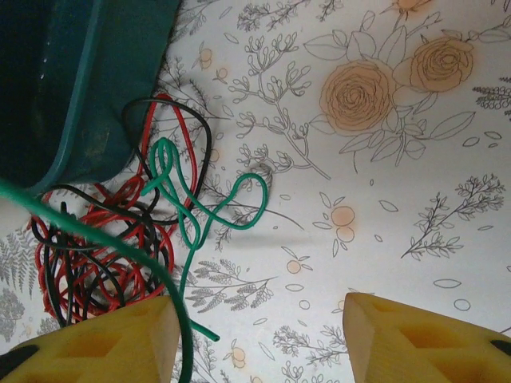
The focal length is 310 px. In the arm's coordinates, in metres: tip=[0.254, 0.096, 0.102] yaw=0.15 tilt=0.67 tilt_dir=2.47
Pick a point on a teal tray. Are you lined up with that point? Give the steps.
Teal tray: pixel (56, 121)
Where the gripper would land if lowered vertically: (337, 258)
Offset right in the picture: about -0.252 m
Offset up in the picture: about 0.110 m
Picture right, in the arm's axes = (cos(yaw), sin(yaw)) = (cos(0.15), sin(0.15)) = (0.989, 0.149)
Picture up, in the arm's axes = (-sin(yaw), cos(yaw)) = (-0.149, 0.989)
Move = offset right * picture right + offset up * picture up = -0.252 * (0.989, 0.149) + 0.110 * (-0.149, 0.989) = (-0.266, 0.071) m
Target = tip + move = (0.254, 0.096) + (-0.266, 0.071) = (-0.012, 0.167) m
Length of the move = sqrt((-0.266)^2 + 0.071^2) = 0.275 m
Lined up (within 0.02 m)? 0.275 >= 0.02, so no
